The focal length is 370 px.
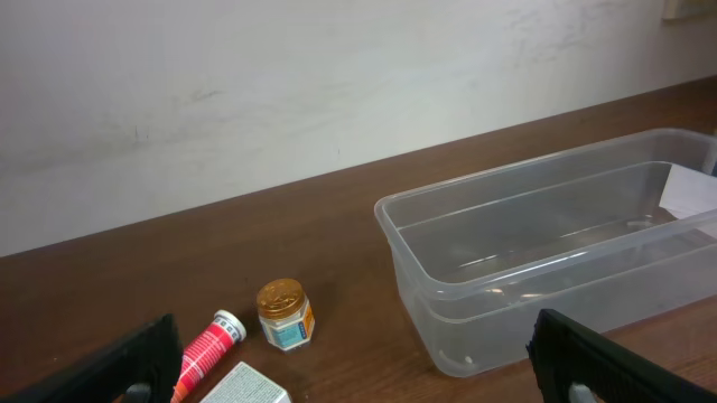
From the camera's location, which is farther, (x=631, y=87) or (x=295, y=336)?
(x=631, y=87)

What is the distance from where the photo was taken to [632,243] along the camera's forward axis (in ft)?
0.779

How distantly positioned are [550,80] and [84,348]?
2.690 ft

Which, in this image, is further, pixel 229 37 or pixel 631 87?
pixel 631 87

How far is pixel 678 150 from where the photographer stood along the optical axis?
1.159ft

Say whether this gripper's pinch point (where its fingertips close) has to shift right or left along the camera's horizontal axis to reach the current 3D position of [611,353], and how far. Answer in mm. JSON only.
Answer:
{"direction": "right", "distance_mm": 49}

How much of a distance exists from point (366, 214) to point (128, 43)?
398 millimetres

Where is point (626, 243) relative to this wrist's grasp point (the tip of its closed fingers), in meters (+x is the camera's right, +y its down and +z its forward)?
(0.177, -0.007, 0.142)

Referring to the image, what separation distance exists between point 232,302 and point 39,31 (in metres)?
0.428

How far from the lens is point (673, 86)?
78.3cm

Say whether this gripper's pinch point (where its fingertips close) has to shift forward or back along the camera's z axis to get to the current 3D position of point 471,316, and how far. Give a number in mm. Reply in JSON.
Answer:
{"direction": "forward", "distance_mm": 137}

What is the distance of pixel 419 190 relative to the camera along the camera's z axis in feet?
1.051

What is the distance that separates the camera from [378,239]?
1.462 feet

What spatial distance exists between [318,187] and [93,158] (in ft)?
1.102

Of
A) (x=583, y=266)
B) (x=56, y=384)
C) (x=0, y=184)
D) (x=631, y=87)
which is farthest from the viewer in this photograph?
(x=631, y=87)

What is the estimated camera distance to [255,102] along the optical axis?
0.565 m

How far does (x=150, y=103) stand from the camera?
1.723 ft

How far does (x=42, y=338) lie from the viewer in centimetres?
37.7

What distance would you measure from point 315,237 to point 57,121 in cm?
39.9

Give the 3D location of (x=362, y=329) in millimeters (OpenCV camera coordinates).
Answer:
(2, 113, 323)

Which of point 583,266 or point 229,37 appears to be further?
point 229,37

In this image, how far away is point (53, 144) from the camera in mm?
512

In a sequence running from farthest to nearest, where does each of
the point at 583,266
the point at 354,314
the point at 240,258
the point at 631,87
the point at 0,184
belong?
1. the point at 631,87
2. the point at 0,184
3. the point at 240,258
4. the point at 354,314
5. the point at 583,266

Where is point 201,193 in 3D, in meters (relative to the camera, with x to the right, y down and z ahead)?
(-0.263, -0.016, 0.600)

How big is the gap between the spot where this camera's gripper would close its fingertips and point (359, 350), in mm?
228

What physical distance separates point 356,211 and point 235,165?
22.9cm

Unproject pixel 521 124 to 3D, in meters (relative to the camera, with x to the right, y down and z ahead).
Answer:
(0.319, -0.154, 0.717)
